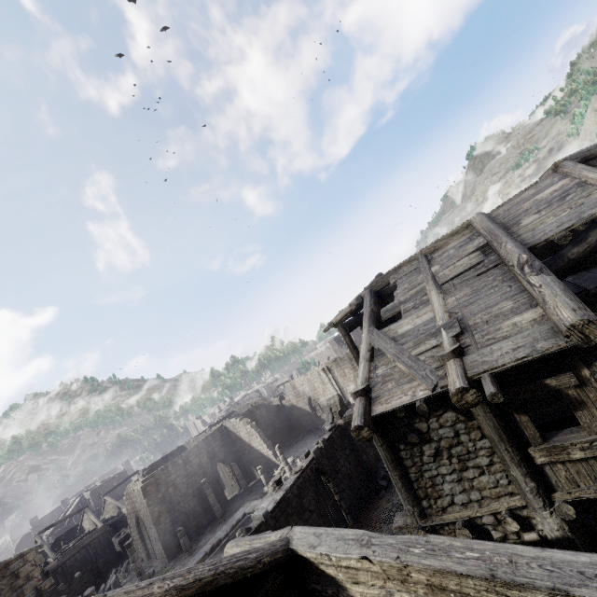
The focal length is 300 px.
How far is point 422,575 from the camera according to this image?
3.10 m

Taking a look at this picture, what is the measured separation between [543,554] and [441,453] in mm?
4764

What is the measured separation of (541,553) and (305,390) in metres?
38.3

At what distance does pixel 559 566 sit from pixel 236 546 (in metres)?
5.72

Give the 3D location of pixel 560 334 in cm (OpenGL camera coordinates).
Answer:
(465, -64, -530)

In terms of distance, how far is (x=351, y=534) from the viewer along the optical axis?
4.00 m

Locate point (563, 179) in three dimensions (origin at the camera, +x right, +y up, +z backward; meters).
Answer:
(7.38, 3.31, -8.30)

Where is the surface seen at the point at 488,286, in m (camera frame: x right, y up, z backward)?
(4.75, 0.29, -7.46)

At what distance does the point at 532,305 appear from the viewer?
617 cm

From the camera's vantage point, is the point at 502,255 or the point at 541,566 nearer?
the point at 541,566

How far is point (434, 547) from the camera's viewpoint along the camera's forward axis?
3199 mm

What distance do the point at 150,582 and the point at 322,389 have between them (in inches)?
1409

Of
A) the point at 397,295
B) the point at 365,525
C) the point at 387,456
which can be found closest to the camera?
the point at 387,456

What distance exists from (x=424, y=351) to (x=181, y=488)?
30.8 m

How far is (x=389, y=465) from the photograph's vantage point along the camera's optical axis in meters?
7.51

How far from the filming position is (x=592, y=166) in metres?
8.52

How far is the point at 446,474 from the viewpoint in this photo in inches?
274

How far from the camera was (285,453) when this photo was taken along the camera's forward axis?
36000 millimetres

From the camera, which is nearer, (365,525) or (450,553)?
(450,553)

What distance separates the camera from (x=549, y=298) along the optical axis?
5.61m

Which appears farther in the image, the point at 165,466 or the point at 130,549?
the point at 165,466

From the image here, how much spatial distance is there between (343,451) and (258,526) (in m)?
7.23

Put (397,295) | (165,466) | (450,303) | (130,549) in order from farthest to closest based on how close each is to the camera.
(165,466)
(130,549)
(397,295)
(450,303)
